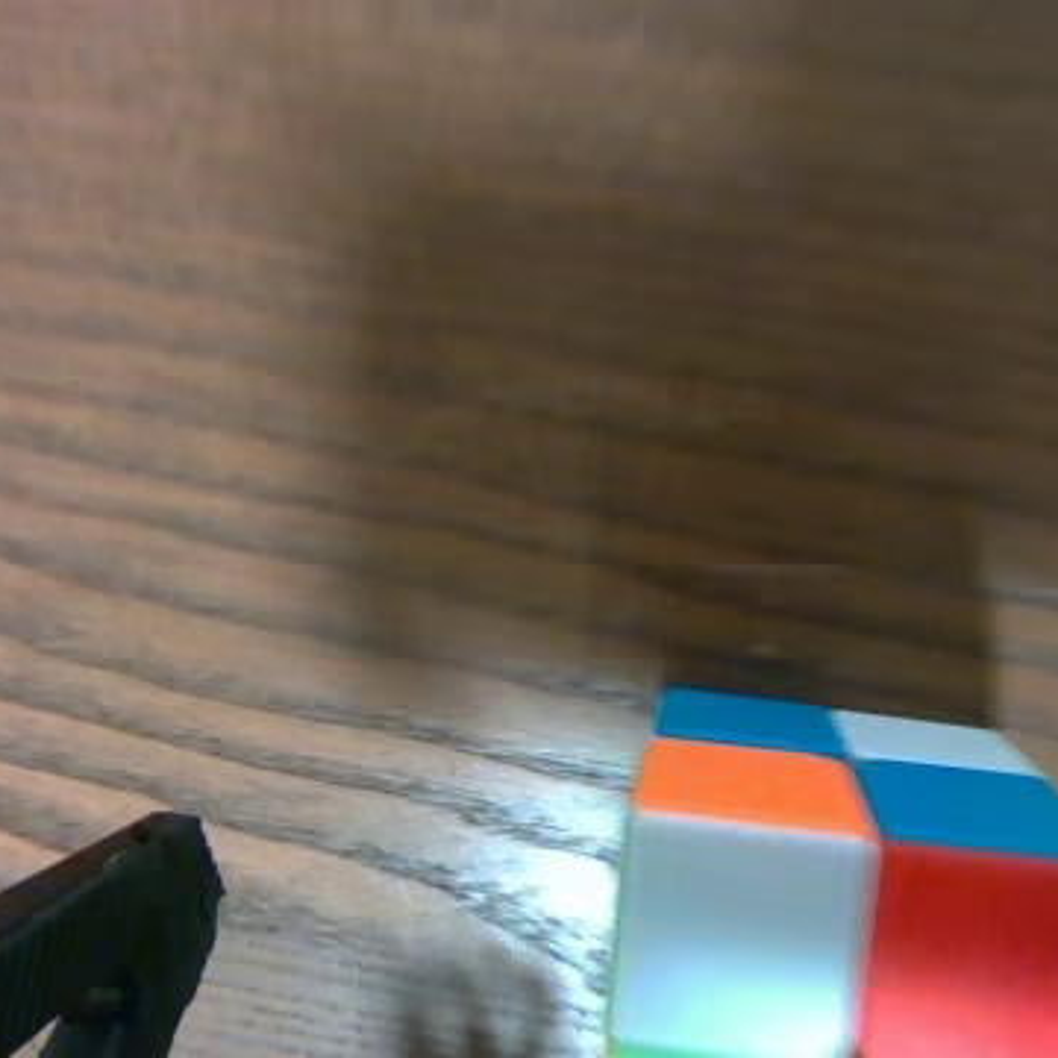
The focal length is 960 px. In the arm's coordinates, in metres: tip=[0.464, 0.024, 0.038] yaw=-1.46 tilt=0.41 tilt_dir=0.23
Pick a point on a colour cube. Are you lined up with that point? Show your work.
Colour cube: at (868, 891)
Spot straight below the gripper: (642, 864)
Error right in the image: about 0.023 m
Error up in the image: about -0.002 m
Image right, in the arm's axes = (cos(yaw), sin(yaw)) = (cos(-1.46), sin(-1.46)) = (0.111, -0.994)
Image up, in the arm's axes = (-sin(yaw), cos(yaw)) = (0.994, 0.111)
Move = error right * image right + error up * image up = 0.023 * (0.111, -0.994) + (-0.002) * (0.994, 0.111) = (0.001, -0.023) m
New position = tip + move = (0.464, 0.024) + (0.001, -0.023) = (0.465, 0.001) m
Distance to move = sqrt(0.001^2 + (-0.023)^2) = 0.023 m
Lined up (within 0.02 m)? 0.023 >= 0.02, so no
